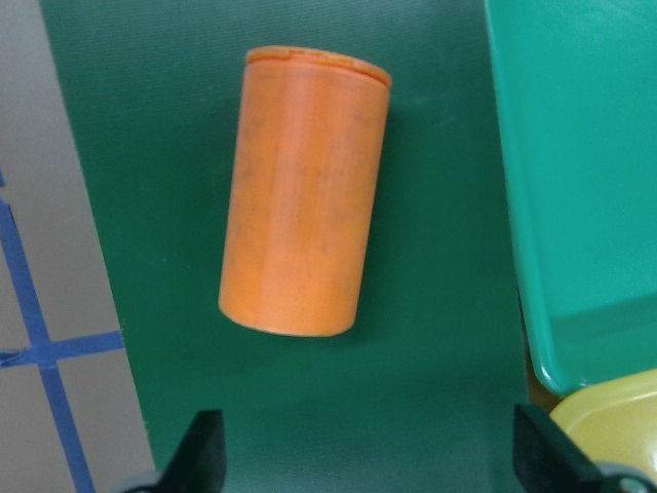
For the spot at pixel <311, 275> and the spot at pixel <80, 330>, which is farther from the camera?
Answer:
the spot at pixel <80, 330>
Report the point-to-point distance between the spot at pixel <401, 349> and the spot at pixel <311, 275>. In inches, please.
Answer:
2.4 in
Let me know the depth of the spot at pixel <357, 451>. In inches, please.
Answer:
7.3 in
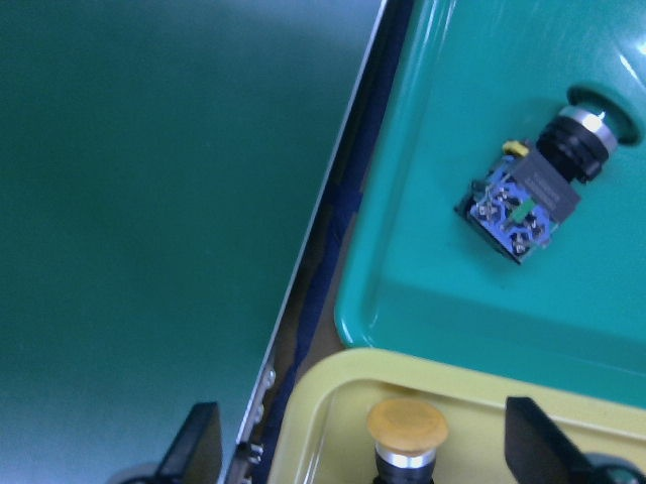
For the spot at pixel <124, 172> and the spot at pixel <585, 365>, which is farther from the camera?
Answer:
the spot at pixel <585, 365>
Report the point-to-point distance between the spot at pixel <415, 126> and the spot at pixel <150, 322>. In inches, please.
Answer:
5.6 in
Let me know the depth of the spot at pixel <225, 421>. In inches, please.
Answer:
6.6 in
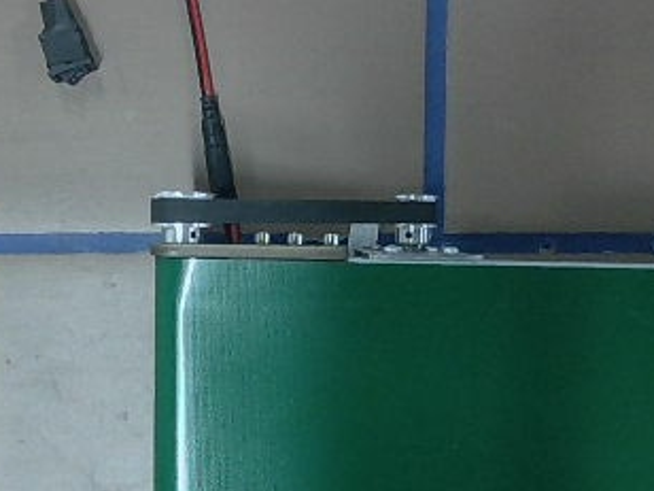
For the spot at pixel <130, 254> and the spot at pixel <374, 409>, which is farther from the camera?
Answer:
the spot at pixel <130, 254>
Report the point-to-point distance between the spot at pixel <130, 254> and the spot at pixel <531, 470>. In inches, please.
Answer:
8.3 in
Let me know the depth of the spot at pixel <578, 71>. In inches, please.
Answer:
18.8 in
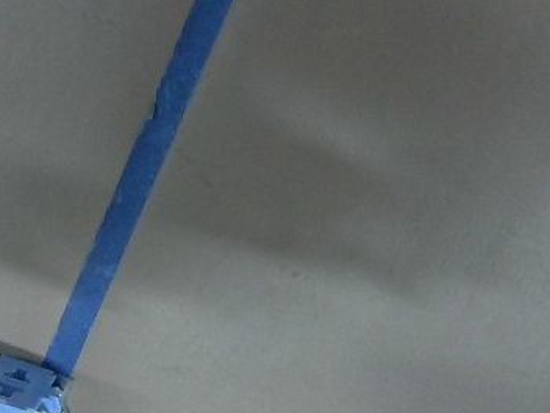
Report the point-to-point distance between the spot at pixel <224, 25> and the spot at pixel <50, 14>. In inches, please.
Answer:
2.0 in
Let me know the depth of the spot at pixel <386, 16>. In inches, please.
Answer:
8.2 in
